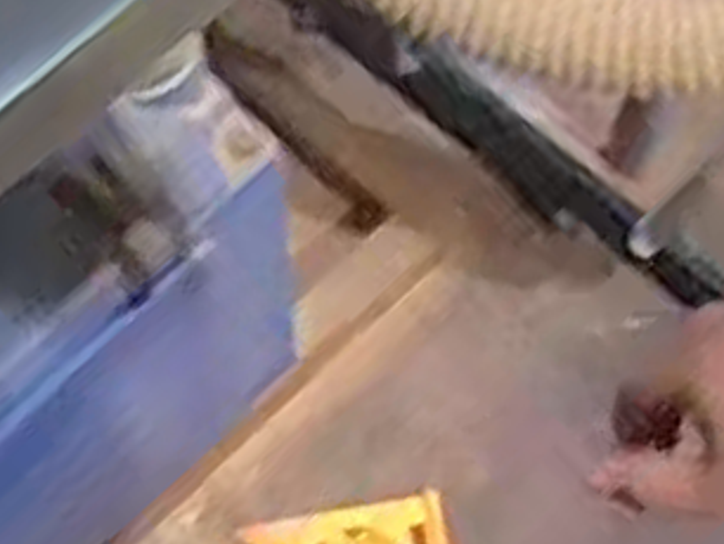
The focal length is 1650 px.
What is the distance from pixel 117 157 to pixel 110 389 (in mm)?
250

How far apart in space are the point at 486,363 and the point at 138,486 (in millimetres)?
383

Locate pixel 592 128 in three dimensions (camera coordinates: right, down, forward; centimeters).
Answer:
(20.6, -12.8, 148.8)

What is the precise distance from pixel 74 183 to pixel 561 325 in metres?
0.668

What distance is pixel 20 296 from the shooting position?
1.088 m

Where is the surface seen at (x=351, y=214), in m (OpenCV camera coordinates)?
(-0.011, -0.057, 1.631)

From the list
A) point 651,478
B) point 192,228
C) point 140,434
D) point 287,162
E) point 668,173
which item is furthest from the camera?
point 287,162

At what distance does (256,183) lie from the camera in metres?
1.239

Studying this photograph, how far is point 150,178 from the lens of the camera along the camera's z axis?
1135mm

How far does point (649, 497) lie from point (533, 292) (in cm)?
93.2

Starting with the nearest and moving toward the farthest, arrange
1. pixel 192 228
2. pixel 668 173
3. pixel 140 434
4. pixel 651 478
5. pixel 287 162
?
pixel 651 478 < pixel 192 228 < pixel 140 434 < pixel 668 173 < pixel 287 162

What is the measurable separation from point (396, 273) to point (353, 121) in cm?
17.5

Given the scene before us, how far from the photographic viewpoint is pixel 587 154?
150.0 cm

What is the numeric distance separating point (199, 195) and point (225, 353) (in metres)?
0.228

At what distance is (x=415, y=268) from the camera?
5.410 ft

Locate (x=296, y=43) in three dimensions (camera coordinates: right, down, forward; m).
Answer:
(-0.061, -0.212, 1.542)

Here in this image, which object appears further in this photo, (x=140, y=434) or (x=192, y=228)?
(x=140, y=434)

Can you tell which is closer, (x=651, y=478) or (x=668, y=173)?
(x=651, y=478)

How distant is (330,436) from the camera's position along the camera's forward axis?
156.8 cm

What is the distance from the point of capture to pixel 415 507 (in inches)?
57.67

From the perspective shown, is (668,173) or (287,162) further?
(287,162)

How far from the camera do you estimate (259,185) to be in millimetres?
1240

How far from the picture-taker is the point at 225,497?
1.556 metres
